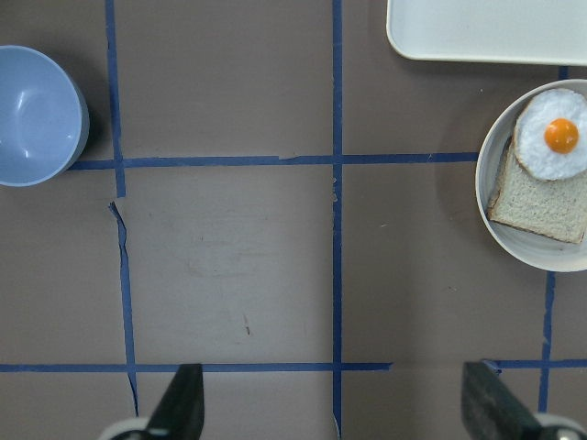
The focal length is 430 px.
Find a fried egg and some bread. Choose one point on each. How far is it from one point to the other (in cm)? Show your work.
Fried egg: pixel (551, 127), depth ≈ 42.6 cm
Bread: pixel (548, 208), depth ≈ 44.6 cm
Difference across the image ≈ 8.1 cm
Depth difference = 44.6 - 42.6 = 2.0 cm
Straight-line distance = √(difference across the image² + depth difference²) = √(8.1² + 2.0²) = 8.3 cm
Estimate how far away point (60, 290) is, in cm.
48.6
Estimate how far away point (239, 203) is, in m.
0.472
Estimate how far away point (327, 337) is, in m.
0.489
